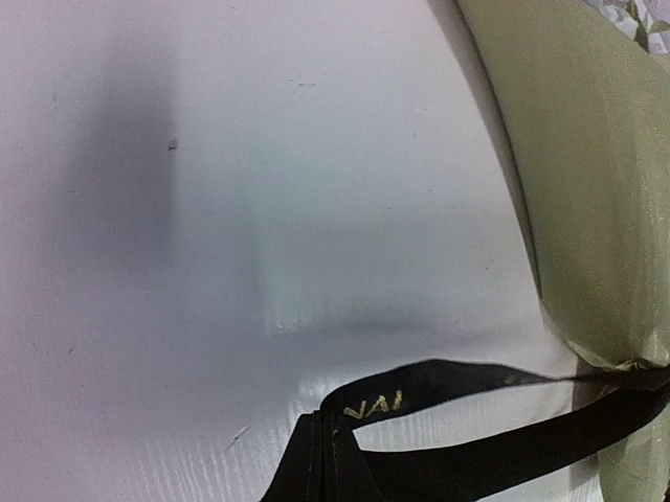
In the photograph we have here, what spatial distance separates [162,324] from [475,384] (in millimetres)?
147

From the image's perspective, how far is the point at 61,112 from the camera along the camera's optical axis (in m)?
0.12

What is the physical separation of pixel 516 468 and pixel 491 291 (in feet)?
0.36

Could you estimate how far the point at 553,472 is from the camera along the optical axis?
6.86 inches

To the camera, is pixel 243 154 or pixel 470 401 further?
pixel 470 401

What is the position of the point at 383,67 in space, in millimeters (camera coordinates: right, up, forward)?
(29, 88, 162)

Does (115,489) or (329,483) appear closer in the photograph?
(329,483)

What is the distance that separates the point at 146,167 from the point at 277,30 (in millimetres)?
88

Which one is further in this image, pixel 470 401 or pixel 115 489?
pixel 470 401

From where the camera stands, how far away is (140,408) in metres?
0.12

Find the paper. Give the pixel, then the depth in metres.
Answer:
(586, 178), 0.132 metres

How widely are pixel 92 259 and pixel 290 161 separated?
0.09 meters

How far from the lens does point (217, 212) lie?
132 mm

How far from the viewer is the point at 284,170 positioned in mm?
141

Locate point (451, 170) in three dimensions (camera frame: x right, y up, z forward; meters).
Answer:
(0.062, 0.036, 0.167)

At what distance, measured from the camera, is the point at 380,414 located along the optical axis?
144mm

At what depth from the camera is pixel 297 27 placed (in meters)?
0.15

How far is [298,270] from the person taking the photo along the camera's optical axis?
0.14 meters
